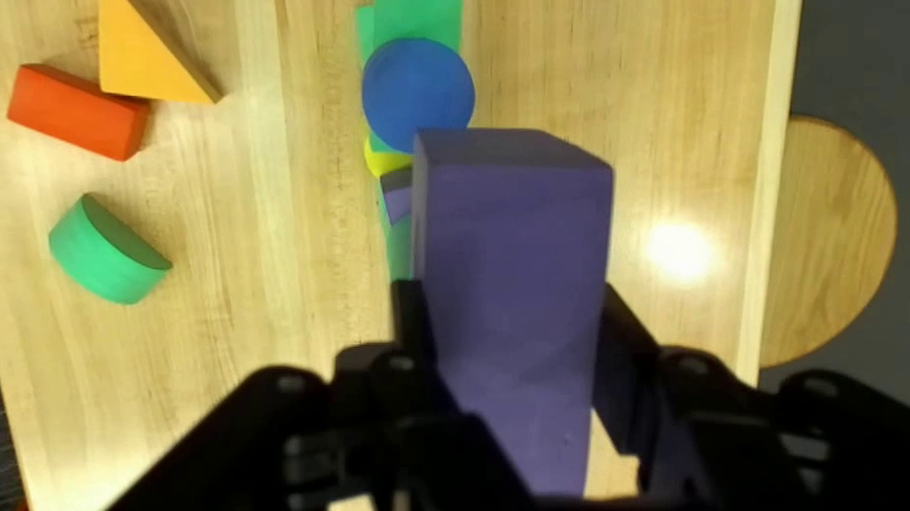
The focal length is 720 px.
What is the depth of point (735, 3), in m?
0.515
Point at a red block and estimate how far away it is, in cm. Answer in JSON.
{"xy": [79, 111], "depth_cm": 45.8}
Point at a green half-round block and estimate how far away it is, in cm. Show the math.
Location: (106, 253)
Endpoints: (60, 219), (148, 292)
Apparent size = √((148 − 60)² + (292 − 219)²) = 114 px
True size ≈ 7.7 cm
Depth = focal length × true size / apparent size = 720 × 7.7 / 114 = 48.6 cm
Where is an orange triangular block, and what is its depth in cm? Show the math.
Location: (145, 51)
Endpoints: (100, 88), (164, 32)
Apparent size = √((164 − 100)² + (88 − 32)²) = 85 px
True size ≈ 5.4 cm
Depth = focal length × true size / apparent size = 720 × 5.4 / 85 = 45.7 cm
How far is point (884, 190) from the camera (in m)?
0.894
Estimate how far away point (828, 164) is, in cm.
87.6
